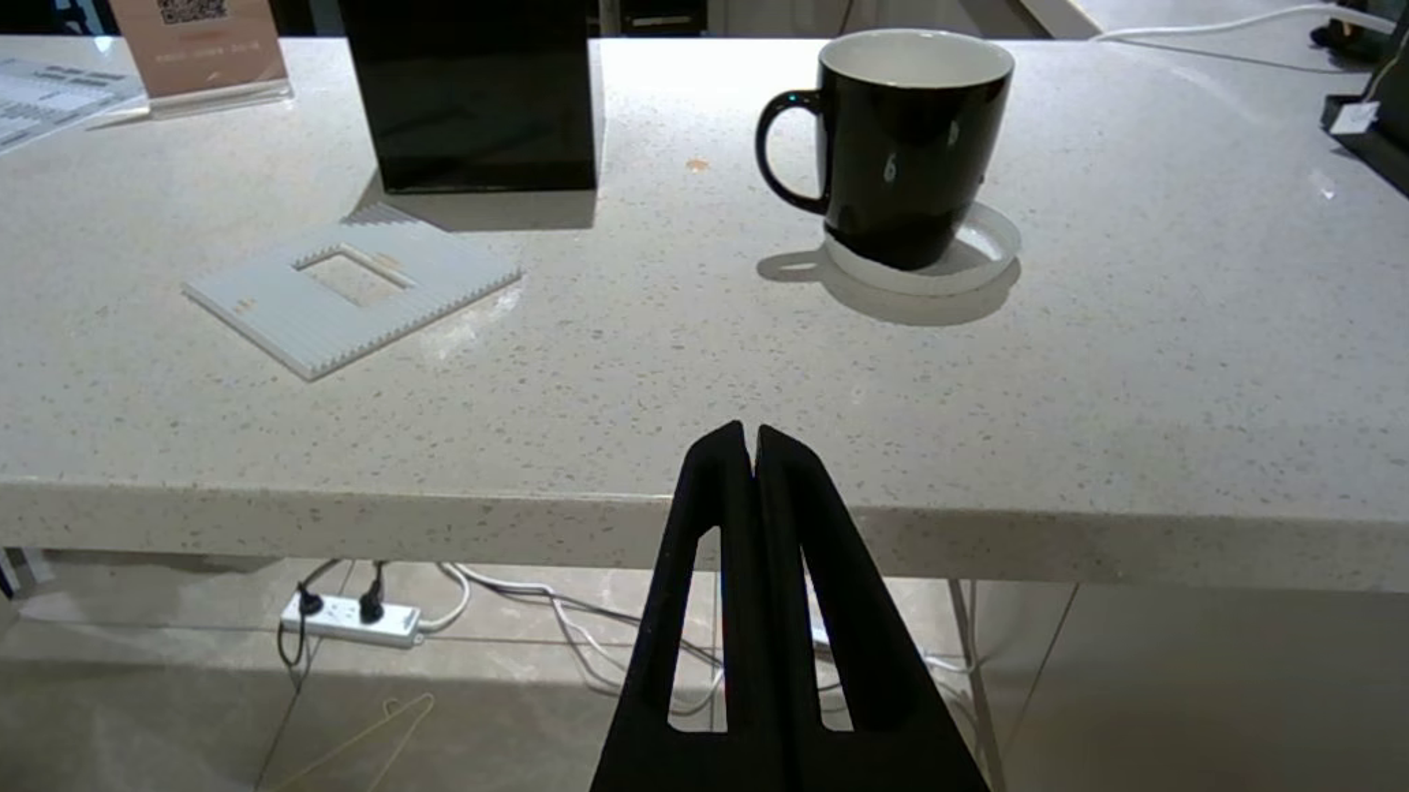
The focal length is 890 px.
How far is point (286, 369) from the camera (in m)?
0.412
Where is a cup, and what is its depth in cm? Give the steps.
Location: (907, 145)
Opposite edges: (777, 97), (986, 172)
Apparent size = sqrt((986 - 777)^2 + (172 - 97)^2) = 222 px
Physical size ≈ 11.0 cm
Distance from the camera = focal length * physical size / apparent size = 890 * 11.0 / 222 = 44.1 cm
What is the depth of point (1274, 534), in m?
0.342
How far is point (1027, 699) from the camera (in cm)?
101.7
